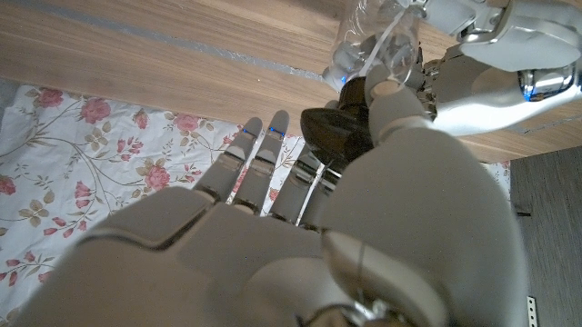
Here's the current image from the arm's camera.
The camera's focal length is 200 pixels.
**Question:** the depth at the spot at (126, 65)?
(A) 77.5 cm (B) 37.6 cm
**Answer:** (B) 37.6 cm

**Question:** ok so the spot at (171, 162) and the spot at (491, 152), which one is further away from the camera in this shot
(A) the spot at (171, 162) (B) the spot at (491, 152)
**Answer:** (B) the spot at (491, 152)

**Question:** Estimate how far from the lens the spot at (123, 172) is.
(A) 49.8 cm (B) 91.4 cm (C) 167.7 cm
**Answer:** (A) 49.8 cm

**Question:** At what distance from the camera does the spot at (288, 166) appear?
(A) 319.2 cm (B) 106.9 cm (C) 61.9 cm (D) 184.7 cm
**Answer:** (C) 61.9 cm

